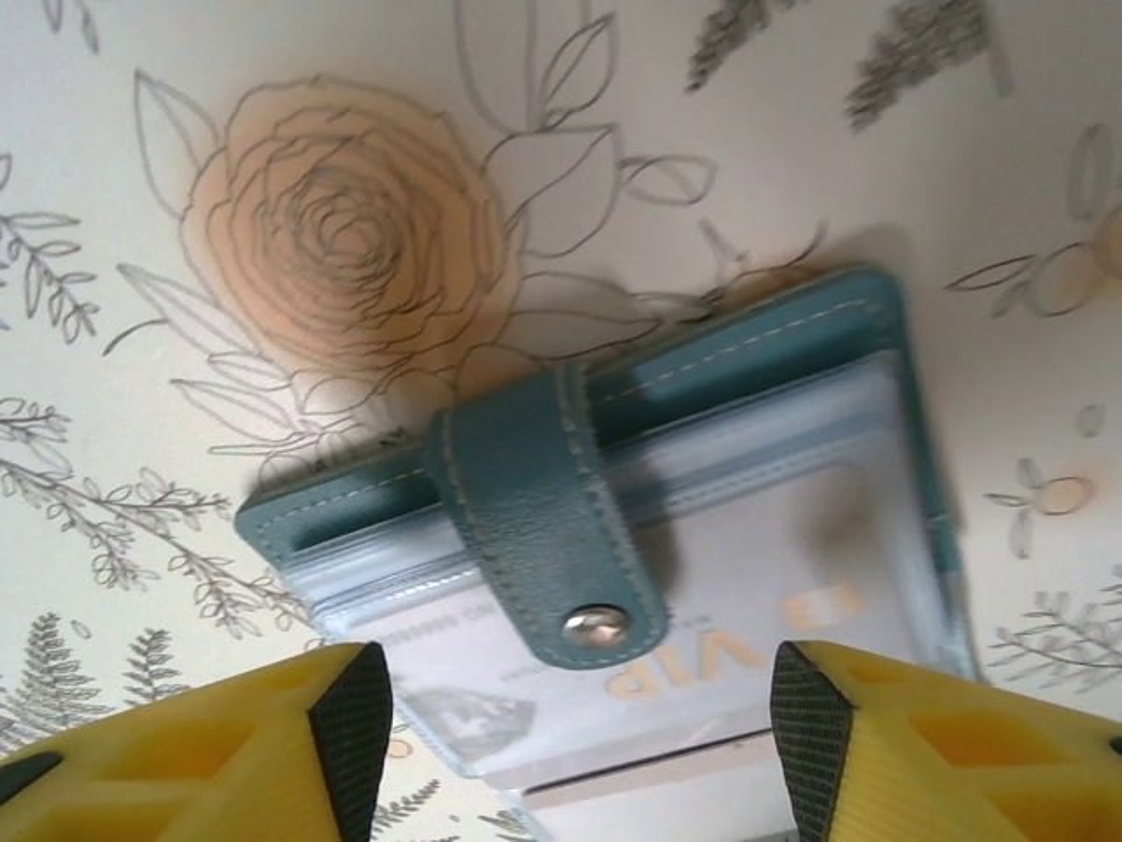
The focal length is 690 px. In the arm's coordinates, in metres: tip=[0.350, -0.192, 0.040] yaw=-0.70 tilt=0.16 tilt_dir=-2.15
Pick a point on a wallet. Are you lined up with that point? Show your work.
Wallet: at (582, 569)
Going straight down, the gripper lands at: (578, 634)
Error right in the image ~ 0.000 m
Error up in the image ~ 0.012 m
Image right, in the arm's axes = (cos(yaw), sin(yaw)) = (cos(-0.70), sin(-0.70)) = (0.765, -0.644)
Image up, in the arm's axes = (-sin(yaw), cos(yaw)) = (0.644, 0.765)
Move = error right * image right + error up * image up = 0.000 * (0.765, -0.644) + 0.012 * (0.644, 0.765) = (0.008, 0.009) m
New position = tip + move = (0.350, -0.192) + (0.008, 0.009) = (0.358, -0.183) m
Length of the move = sqrt(0.008**2 + 0.009**2) = 0.012 m
Lined up (within 0.02 m)? 0.012 < 0.02, so yes
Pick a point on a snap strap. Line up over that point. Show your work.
Snap strap: at (516, 465)
Going straight down, the gripper lands at: (578, 634)
Error right in the image ~ -0.008 m
Error up in the image ~ 0.028 m
Image right, in the arm's axes = (cos(yaw), sin(yaw)) = (cos(-0.70), sin(-0.70)) = (0.765, -0.644)
Image up, in the arm's axes = (-sin(yaw), cos(yaw)) = (0.644, 0.765)
Move = error right * image right + error up * image up = -0.008 * (0.765, -0.644) + 0.028 * (0.644, 0.765) = (0.012, 0.027) m
New position = tip + move = (0.350, -0.192) + (0.012, 0.027) = (0.362, -0.165) m
Length of the move = sqrt(0.012**2 + 0.027**2) = 0.030 m
Lined up to begin with (within 0.02 m)? 0.030 >= 0.02, so no
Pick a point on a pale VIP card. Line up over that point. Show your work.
Pale VIP card: at (781, 562)
Going straight down, the gripper lands at: (578, 634)
Error right in the image ~ 0.031 m
Error up in the image ~ 0.005 m
Image right, in the arm's axes = (cos(yaw), sin(yaw)) = (cos(-0.70), sin(-0.70)) = (0.765, -0.644)
Image up, in the arm's axes = (-sin(yaw), cos(yaw)) = (0.644, 0.765)
Move = error right * image right + error up * image up = 0.031 * (0.765, -0.644) + 0.005 * (0.644, 0.765) = (0.027, -0.016) m
New position = tip + move = (0.350, -0.192) + (0.027, -0.016) = (0.377, -0.208) m
Length of the move = sqrt(0.027**2 + (-0.016)**2) = 0.031 m
Lined up to begin with (within 0.02 m)? 0.031 >= 0.02, so no
